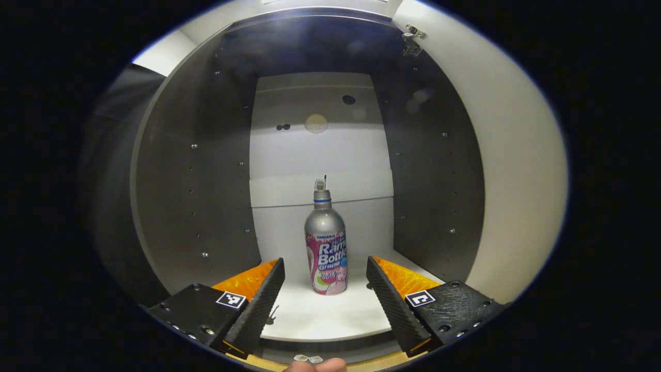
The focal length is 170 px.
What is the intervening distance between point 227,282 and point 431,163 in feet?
1.029

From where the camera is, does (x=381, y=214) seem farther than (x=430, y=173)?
Yes

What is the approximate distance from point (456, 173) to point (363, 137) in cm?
25.7

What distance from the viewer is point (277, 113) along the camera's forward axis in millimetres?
369

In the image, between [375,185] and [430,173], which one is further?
[375,185]

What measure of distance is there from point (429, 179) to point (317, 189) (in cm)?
22.6

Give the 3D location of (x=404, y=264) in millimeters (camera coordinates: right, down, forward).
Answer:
(163, 185, 291)

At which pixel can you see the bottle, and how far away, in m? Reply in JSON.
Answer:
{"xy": [326, 248], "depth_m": 0.207}

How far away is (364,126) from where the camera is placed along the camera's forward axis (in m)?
0.388

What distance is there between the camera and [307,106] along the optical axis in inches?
14.87

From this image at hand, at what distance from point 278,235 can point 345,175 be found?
22.0cm

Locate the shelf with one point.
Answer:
(330, 315)

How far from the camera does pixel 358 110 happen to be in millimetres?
390

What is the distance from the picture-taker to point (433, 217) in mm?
237

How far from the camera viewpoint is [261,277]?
0.101 meters

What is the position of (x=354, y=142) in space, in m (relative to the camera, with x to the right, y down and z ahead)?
(0.064, -0.125, 0.382)

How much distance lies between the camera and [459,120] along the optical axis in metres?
0.149

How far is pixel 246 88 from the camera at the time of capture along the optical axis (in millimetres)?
290

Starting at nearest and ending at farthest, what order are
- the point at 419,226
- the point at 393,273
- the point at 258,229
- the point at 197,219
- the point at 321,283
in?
the point at 393,273, the point at 197,219, the point at 321,283, the point at 419,226, the point at 258,229
